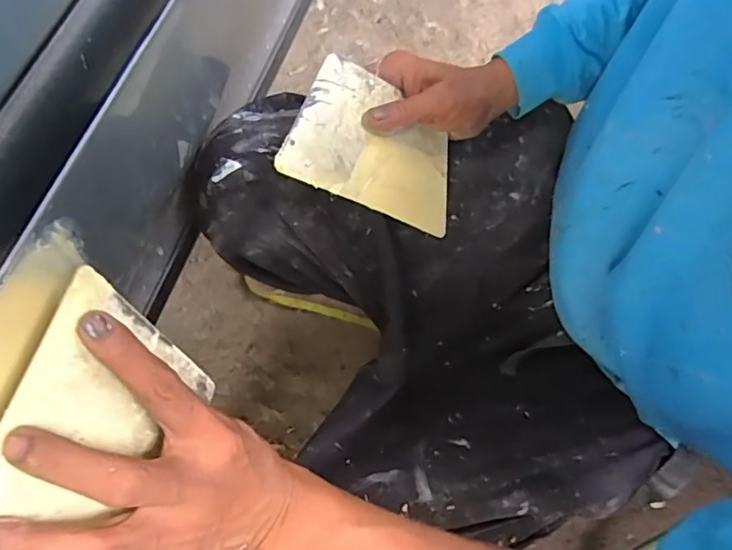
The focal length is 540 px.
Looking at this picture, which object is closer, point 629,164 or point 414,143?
point 629,164

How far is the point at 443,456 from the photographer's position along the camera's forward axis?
0.458 meters

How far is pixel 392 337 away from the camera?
476 mm

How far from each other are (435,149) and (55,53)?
288mm

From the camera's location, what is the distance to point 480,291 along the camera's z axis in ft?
1.700

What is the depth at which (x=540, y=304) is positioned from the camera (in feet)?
1.721

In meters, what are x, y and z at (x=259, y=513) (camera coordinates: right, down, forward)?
(-0.058, 0.130, 0.289)

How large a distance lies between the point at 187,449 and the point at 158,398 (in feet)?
0.093

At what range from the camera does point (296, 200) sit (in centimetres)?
40.2

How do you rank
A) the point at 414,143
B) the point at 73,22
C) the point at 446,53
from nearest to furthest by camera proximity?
the point at 73,22, the point at 414,143, the point at 446,53

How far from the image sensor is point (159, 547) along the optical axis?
236mm

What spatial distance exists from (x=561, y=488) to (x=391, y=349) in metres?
0.182

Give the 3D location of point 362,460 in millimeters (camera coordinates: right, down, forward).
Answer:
(-3, 164, 474)

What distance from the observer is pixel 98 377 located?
0.769 feet

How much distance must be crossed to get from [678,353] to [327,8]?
818 mm

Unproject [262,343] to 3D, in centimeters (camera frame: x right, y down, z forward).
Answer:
(-14.6, 9.7, 74.6)

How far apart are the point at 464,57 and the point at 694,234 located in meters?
0.700

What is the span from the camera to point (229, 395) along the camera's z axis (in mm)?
719

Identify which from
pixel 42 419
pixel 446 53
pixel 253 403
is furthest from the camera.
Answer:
pixel 446 53

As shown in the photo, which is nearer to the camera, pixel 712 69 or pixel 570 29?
pixel 712 69

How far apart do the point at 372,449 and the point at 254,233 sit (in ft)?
0.726

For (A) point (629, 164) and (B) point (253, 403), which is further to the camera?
(B) point (253, 403)

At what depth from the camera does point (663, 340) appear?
0.378 m
